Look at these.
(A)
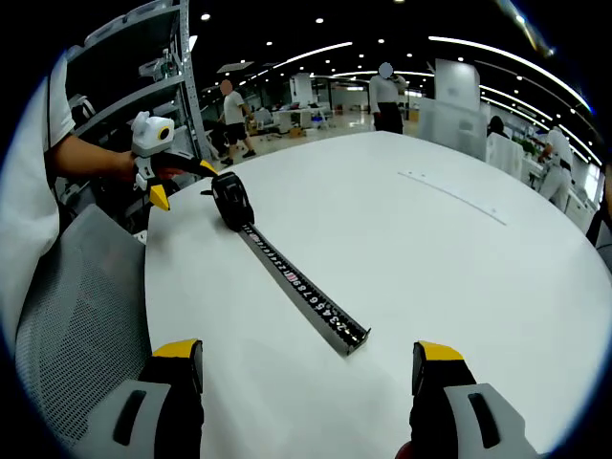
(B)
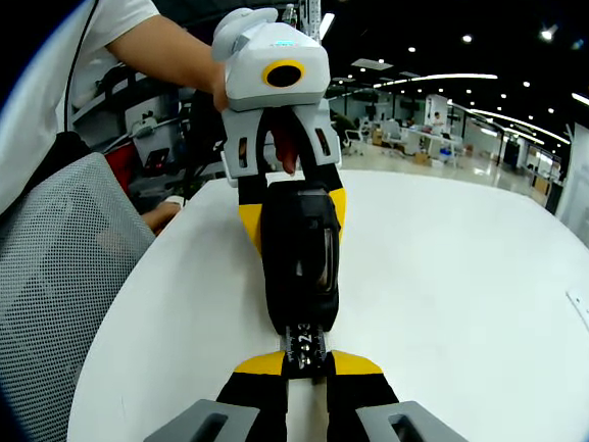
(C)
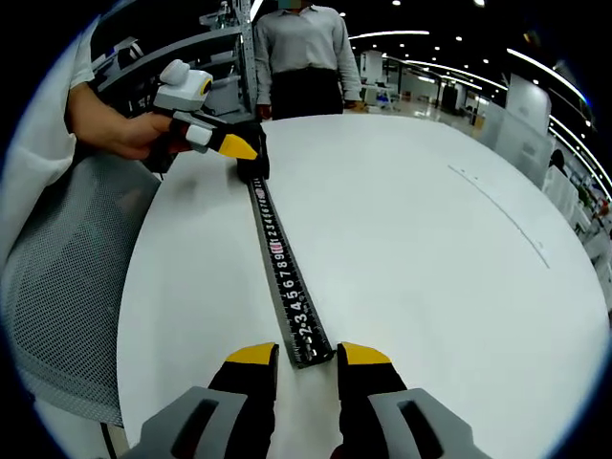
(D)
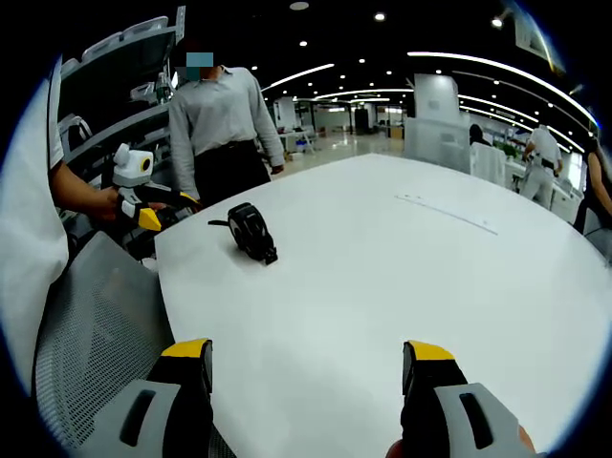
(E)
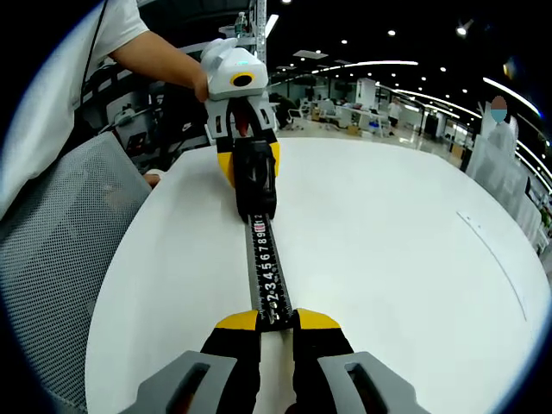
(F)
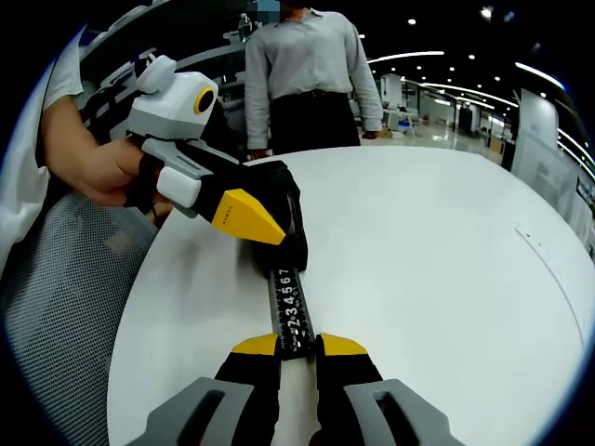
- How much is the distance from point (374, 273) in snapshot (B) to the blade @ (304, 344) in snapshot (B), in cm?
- 10.6 cm
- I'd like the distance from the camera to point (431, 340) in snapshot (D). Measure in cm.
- 16.9 cm
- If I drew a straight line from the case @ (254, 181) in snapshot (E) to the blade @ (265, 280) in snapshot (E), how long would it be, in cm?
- 11.3 cm
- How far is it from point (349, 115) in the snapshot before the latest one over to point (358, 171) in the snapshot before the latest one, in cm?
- 457.8 cm
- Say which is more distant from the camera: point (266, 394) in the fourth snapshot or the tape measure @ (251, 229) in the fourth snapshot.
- the tape measure @ (251, 229) in the fourth snapshot
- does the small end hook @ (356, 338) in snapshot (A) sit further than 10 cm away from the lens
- yes
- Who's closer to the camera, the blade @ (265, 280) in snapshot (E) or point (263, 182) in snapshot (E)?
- the blade @ (265, 280) in snapshot (E)
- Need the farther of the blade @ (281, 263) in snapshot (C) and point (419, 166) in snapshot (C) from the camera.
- point (419, 166) in snapshot (C)
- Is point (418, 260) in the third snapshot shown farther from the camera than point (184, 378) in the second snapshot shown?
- yes
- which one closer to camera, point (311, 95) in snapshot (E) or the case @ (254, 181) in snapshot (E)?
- the case @ (254, 181) in snapshot (E)
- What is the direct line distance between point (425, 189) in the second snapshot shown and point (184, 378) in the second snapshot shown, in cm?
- 49.9 cm
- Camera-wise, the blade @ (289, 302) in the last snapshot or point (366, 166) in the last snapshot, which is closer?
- the blade @ (289, 302) in the last snapshot
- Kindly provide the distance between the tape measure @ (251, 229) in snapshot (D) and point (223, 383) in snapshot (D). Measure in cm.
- 23.6 cm
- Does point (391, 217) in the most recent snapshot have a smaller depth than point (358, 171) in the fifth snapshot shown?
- yes
